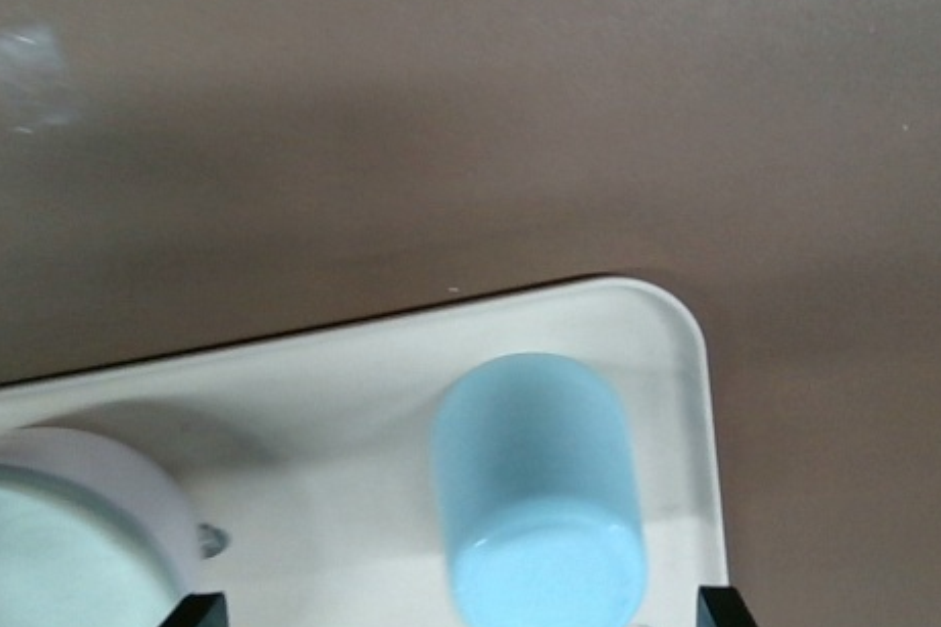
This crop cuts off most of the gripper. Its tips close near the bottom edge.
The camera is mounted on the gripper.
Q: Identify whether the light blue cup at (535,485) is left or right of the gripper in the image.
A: Right.
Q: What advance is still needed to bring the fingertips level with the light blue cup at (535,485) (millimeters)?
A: ~56 millimeters.
